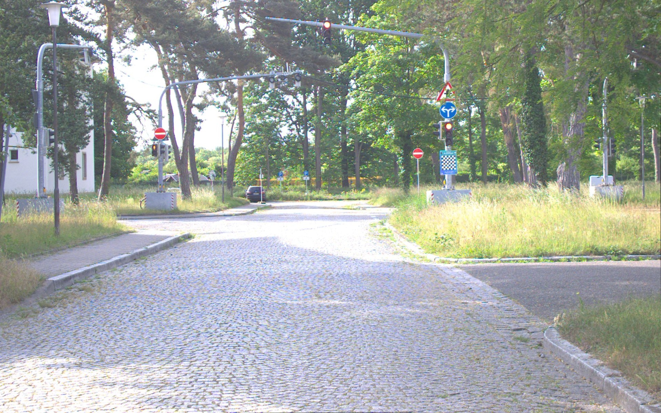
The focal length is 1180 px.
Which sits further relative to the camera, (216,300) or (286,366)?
(216,300)

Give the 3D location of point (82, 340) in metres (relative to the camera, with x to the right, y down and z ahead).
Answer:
(-2.48, 1.39, 11.92)

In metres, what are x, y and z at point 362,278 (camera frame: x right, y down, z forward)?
(0.52, 1.18, 18.41)

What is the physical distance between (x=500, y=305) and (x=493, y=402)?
684cm

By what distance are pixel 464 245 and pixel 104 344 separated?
45.6ft

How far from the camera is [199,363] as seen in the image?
9.89 metres

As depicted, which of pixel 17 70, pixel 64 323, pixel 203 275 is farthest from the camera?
pixel 17 70

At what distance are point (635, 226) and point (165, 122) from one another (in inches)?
1631

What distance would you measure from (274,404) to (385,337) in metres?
3.68

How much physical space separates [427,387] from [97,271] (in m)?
11.9

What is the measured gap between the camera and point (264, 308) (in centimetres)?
1409

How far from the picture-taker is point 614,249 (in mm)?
22230

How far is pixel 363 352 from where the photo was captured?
1058cm

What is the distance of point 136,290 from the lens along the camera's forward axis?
17.1m

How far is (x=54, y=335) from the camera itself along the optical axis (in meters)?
12.5

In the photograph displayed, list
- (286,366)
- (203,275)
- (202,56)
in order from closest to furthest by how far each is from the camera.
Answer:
(286,366)
(203,275)
(202,56)

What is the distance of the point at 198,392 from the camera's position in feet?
28.2

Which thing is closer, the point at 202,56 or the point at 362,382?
the point at 362,382

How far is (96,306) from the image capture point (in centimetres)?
1503

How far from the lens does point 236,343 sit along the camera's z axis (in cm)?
1116

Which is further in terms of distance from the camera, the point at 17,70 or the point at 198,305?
the point at 17,70

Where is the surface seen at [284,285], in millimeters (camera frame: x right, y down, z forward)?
(-634, 1204, 17173)

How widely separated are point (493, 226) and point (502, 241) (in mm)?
2608
